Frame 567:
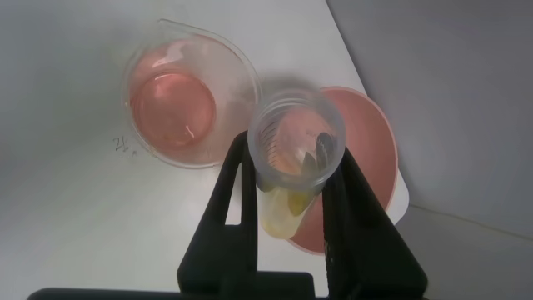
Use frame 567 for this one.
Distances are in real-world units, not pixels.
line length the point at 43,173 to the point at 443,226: 0.473 m
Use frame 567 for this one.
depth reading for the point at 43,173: 0.210 m
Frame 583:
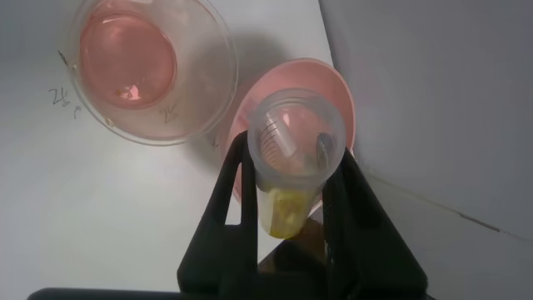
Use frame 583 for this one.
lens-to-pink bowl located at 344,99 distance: 0.268 m
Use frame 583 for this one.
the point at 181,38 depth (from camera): 0.232 m
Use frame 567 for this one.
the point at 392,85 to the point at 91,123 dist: 0.306 m
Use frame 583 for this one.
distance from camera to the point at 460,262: 0.382 m
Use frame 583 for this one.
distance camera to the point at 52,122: 0.195 m
